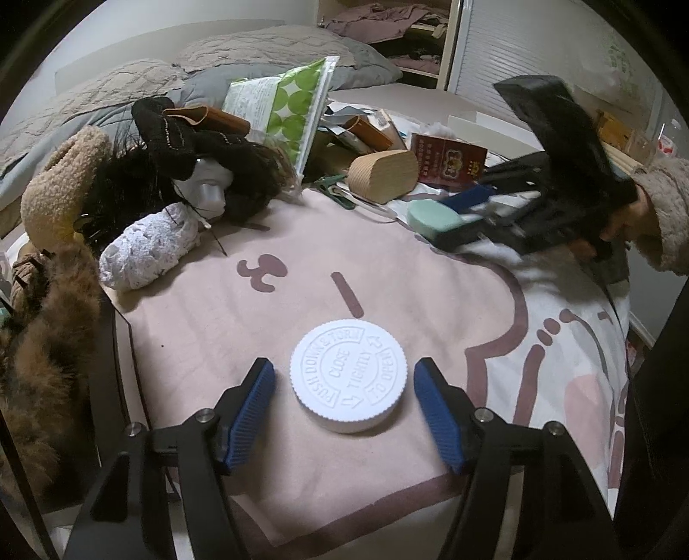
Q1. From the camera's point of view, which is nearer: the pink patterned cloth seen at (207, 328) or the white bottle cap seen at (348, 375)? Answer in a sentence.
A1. The nearer one is the white bottle cap.

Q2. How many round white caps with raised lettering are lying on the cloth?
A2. There is one round white cap with raised lettering.

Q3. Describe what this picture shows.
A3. A black gripper with blue pads is poised around a white cap on a pink patterned cloth, with assorted items piled behind it and a second gripper-like device held by a person on the right.

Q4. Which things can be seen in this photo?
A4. A white cap, a pink patterned cloth, black grippers with blue pads, a green and white packet, a dark red box, brown fur and a bed with pillows are in view.

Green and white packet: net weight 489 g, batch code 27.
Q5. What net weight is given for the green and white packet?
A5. 489 g

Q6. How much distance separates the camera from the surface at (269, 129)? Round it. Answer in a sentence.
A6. It's about 8 inches away.

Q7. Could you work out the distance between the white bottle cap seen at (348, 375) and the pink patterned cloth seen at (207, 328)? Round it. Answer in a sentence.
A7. It comes to 3 inches.

